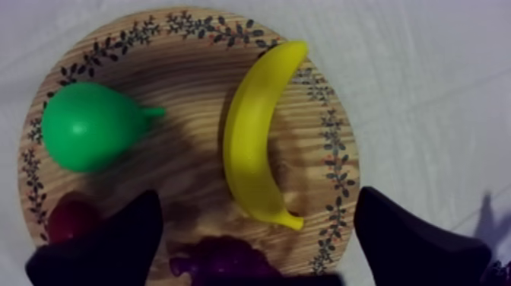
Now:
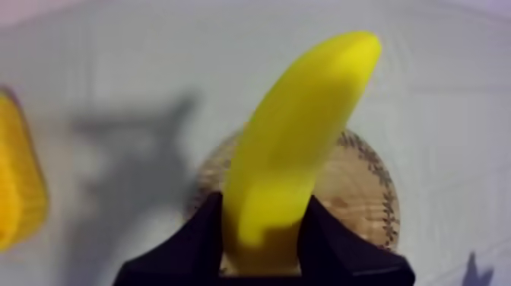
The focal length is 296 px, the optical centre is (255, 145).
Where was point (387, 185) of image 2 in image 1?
[324, 102]
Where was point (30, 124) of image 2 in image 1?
out of view
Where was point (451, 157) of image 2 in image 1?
[436, 49]
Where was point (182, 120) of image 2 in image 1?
out of view
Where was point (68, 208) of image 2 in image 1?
out of view
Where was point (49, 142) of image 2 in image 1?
out of view
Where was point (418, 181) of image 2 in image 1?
[383, 90]
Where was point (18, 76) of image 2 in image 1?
out of view
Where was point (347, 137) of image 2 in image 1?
[234, 30]
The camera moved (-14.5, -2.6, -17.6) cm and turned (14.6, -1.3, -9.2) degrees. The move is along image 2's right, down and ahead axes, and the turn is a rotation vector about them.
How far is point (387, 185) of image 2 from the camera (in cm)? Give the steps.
Same point in image 1: (324, 102)
Lens distortion: too large to triangulate
Depth by eye ≈ 44.8 cm
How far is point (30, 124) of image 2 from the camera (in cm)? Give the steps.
Same point in image 1: out of view, so can't triangulate
Depth by eye ≈ 36.7 cm
